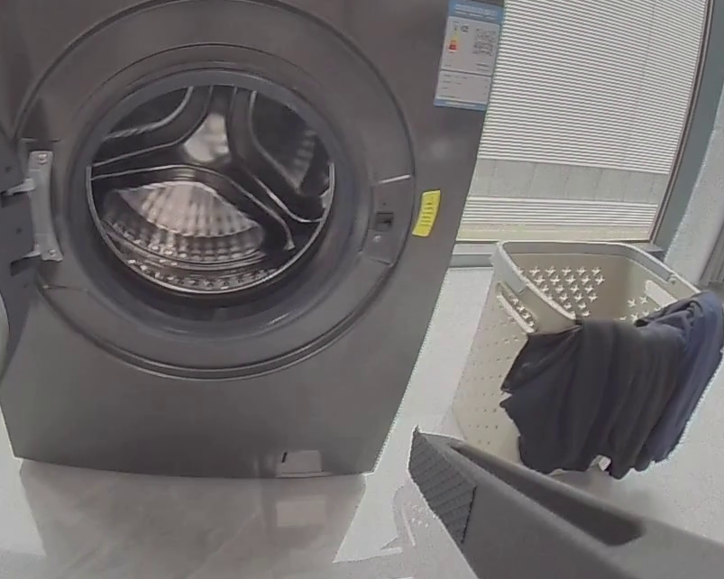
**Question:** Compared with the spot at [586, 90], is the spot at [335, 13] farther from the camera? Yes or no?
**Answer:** no

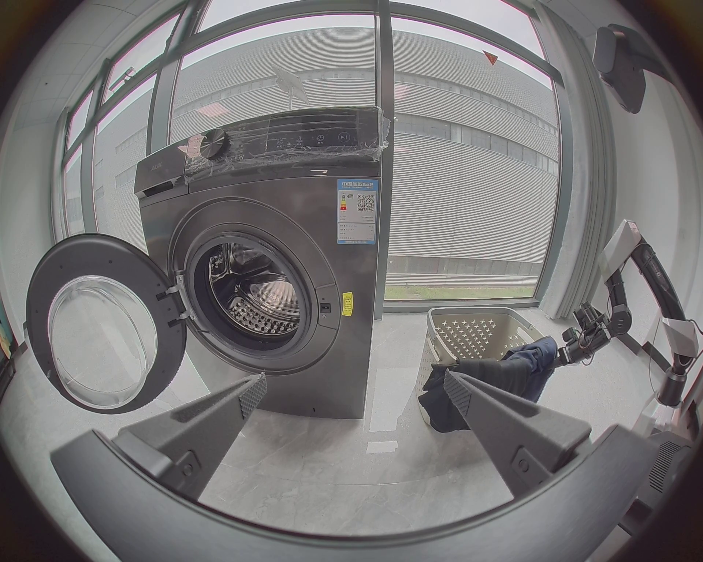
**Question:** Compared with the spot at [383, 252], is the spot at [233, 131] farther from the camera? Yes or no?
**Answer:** no

